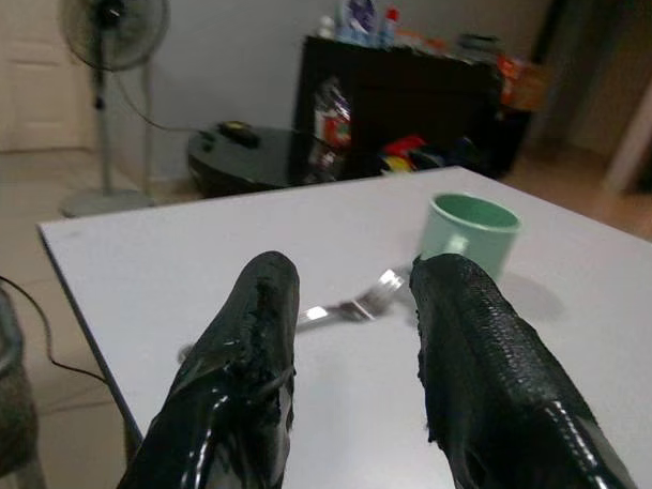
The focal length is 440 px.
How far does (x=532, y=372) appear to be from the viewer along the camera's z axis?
0.06m

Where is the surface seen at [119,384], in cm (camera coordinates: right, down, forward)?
(-12.9, 8.7, 27.2)

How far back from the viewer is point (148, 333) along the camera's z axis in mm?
316

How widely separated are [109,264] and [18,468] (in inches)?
16.01

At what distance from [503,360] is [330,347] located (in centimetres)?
27.3

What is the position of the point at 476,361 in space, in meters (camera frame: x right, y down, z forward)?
(0.022, 0.017, 0.063)

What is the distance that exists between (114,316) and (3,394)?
1.171ft

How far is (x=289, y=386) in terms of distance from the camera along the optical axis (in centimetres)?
7.4

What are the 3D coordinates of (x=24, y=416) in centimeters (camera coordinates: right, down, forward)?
(-38.9, 22.2, 56.2)

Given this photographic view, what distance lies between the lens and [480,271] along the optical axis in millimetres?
77

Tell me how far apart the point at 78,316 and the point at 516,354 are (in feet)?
1.14

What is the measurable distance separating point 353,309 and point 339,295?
2.6cm

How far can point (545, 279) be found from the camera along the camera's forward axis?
0.47 meters

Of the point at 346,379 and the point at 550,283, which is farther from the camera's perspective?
the point at 550,283

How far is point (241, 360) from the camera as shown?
0.06 metres

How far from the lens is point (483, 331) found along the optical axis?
0.07 metres

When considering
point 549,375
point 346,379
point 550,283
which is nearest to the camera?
point 549,375

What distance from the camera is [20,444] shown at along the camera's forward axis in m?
0.57

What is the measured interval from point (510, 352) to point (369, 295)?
0.32 metres

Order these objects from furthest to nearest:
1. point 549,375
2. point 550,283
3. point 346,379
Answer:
1. point 550,283
2. point 346,379
3. point 549,375

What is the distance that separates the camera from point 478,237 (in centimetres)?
36.3

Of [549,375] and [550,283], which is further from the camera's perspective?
[550,283]
